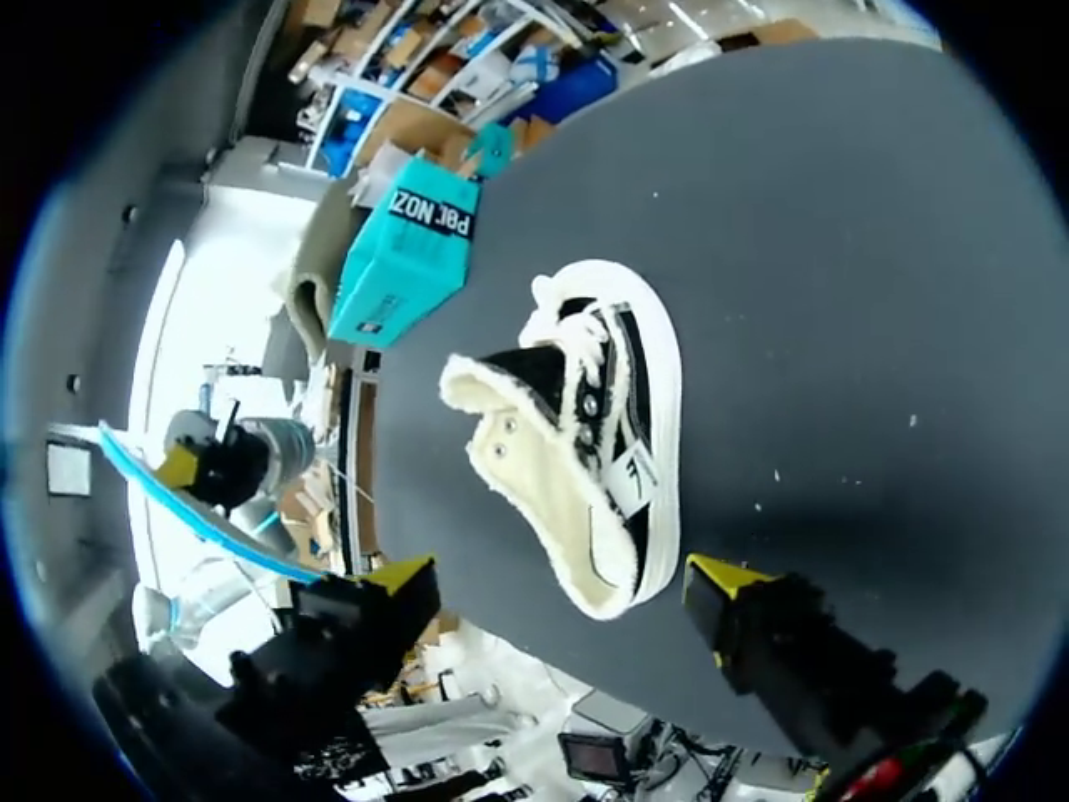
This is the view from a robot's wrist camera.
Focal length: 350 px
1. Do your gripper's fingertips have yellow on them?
Yes, they do.
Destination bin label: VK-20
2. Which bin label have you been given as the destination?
The destination bin label is VK-20.
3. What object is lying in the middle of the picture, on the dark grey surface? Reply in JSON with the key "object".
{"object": "shoe"}
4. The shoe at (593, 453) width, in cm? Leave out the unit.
14.6
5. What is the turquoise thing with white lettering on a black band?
A turquoise box
